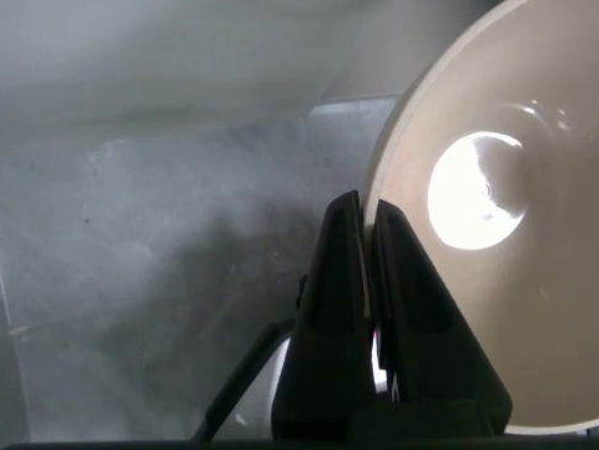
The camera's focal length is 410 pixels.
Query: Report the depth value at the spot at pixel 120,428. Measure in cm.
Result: 61 cm
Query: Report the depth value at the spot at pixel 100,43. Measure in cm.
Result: 29 cm
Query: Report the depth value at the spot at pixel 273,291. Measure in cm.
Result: 66 cm
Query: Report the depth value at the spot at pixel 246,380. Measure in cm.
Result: 42 cm
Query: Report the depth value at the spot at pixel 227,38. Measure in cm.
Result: 32 cm
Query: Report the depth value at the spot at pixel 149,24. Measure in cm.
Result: 28 cm
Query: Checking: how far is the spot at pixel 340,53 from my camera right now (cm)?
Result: 38 cm
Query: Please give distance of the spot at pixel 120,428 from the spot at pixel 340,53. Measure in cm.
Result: 60 cm
